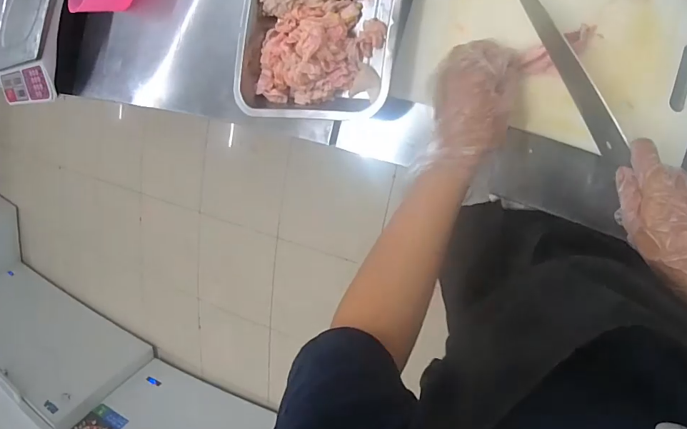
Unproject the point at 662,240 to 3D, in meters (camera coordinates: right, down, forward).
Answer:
(0.247, 0.013, 0.278)

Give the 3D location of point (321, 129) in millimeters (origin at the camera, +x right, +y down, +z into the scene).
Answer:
(-32, -108, 555)

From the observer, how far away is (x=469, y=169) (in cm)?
39.9

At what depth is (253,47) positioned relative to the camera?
21.61 inches

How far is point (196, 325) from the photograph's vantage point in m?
1.934

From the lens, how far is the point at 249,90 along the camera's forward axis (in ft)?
1.843

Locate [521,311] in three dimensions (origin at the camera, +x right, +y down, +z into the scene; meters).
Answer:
(0.123, 0.067, 0.283)

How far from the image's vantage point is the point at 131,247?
78.76 inches

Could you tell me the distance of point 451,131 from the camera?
412 mm

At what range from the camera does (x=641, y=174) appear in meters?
0.308

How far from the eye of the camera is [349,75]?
0.517 m

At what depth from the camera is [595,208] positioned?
435 millimetres
